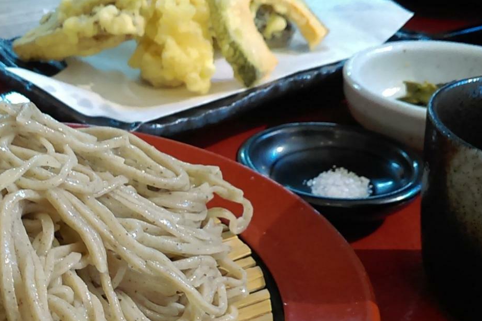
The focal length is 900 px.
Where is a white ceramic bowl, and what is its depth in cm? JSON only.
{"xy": [417, 65], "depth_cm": 45.3}
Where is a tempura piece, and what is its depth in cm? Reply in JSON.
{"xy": [94, 14], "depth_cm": 44.5}
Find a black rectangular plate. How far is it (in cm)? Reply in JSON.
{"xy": [164, 125], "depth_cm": 40.5}
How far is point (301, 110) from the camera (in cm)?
46.7
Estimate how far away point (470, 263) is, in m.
0.308
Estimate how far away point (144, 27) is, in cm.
44.3
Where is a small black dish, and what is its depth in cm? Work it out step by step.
Position in the image: (337, 151)
Edge pixels: (243, 144), (418, 186)
Apparent size = √((418 − 243)² + (186 − 144)²) = 180 px
Actual size ≈ 7.8 cm
Depth = focal length × actual size ÷ apparent size = 900 × 7.8 ÷ 180 = 39.0 cm
